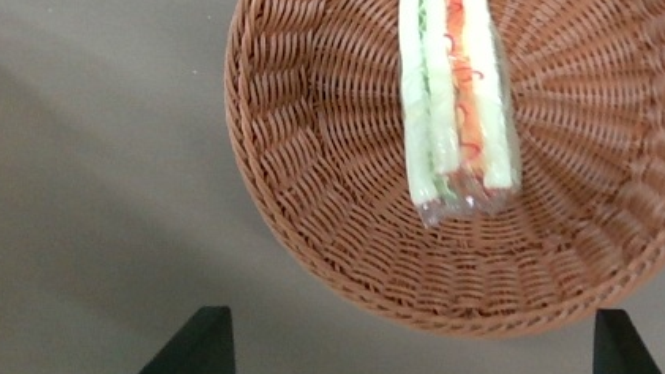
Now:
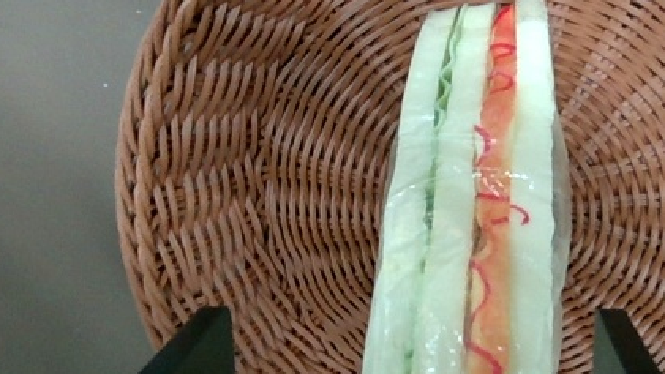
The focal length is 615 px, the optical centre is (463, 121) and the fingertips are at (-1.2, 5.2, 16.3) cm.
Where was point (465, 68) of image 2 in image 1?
[432, 4]
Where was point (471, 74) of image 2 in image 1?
[437, 7]
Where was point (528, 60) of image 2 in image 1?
out of view
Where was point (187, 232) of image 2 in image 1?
[276, 150]
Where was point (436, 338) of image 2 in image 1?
[442, 138]
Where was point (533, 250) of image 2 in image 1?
[488, 90]
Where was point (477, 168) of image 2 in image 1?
[450, 55]
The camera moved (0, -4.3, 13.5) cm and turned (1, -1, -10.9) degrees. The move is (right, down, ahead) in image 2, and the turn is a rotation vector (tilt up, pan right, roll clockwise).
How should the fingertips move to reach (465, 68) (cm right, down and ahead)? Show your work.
Match in image 1: (432, 4)
Lens distortion: small
With the camera's turn undone = (432, 4) rotated by (-1, 1, 10.9) degrees = (464, 12)
Parallax in y = 12 − 68 = -56 px
Pixels from centre = 12 − 121 = -109 px
Depth = (focal length × move down − pixels from centre × move ahead) / parallax = (615 × (-4.3) − (-109) × 13.5) / (-56) = (-2644.5 − (-1471.5)) / (-56) = -1173 / (-56) = 20.9 cm
Right of the camera = (x − centre x) × depth / focal length = (465 − 463) × 20.9 / 615 = 0.1 cm
Down from the camera = (y − centre y) × depth / focal length = (68 − 121) × 20.9 / 615 = -1.8 cm
From the fingertips = (right, down, depth) − fingertips = (0.1, -1.8, 20.9) − (-1.2, 5.2, 16.3) = (1.3, -7.0, 4.6) cm
Is that point where the fingertips would close? no
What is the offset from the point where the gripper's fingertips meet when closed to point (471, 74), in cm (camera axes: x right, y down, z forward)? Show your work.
Match in image 1: (437, 7)
Lens distortion: small
With the camera's turn undone = (437, 7) rotated by (-1, 1, 10.9) degrees = (469, 16)
Parallax in y = 16 − 74 = -58 px
Pixels from centre = 16 − 121 = -105 px
Depth = (focal length × move down − pixels from centre × move ahead) / parallax = (615 × (-4.3) − (-105) × 13.5) / (-58) = (-2644.5 − (-1417.5)) / (-58) = -1227 / (-58) = 21.2 cm
Right of the camera = (x − centre x) × depth / focal length = (471 − 463) × 21.2 / 615 = 0.3 cm
Down from the camera = (y − centre y) × depth / focal length = (74 − 121) × 21.2 / 615 = -1.6 cm
From the fingertips = (right, down, depth) − fingertips = (0.3, -1.6, 21.2) − (-1.2, 5.2, 16.3) = (1.5, -6.8, 4.9) cm
Is that point where the fingertips would close? no
